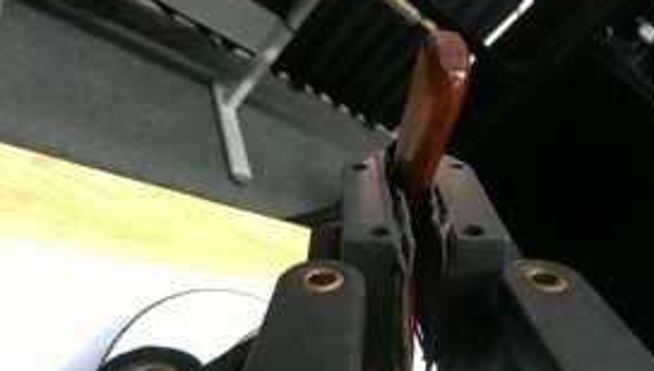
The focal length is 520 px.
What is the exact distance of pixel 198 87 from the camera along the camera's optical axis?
74.33 inches

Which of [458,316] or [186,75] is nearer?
[458,316]

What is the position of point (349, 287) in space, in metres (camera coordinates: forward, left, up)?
(0.070, -0.003, -0.014)

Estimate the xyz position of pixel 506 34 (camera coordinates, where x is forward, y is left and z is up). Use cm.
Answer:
(146.7, -51.6, 43.2)

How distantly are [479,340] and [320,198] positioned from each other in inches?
71.97

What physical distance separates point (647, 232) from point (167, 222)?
1133 millimetres

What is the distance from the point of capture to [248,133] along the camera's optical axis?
6.252ft

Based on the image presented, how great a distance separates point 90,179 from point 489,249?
36.0 cm

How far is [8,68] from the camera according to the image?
1335 mm

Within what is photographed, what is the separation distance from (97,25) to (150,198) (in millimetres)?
1569

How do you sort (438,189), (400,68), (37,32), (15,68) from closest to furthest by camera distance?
(438,189) → (15,68) → (37,32) → (400,68)

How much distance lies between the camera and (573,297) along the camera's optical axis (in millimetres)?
66

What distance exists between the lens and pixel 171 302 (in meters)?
0.284

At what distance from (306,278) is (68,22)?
1833mm

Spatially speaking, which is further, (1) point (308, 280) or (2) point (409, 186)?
(2) point (409, 186)

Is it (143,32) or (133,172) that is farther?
(143,32)

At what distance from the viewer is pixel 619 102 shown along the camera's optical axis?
126.0 centimetres

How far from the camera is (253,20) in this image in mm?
1694

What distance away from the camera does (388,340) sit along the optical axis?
81 millimetres

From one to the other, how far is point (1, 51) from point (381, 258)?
5.154 feet

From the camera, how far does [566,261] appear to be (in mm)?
1255

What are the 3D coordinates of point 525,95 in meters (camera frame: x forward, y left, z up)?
(1.370, -0.534, 0.242)

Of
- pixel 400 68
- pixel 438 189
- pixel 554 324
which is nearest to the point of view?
pixel 554 324
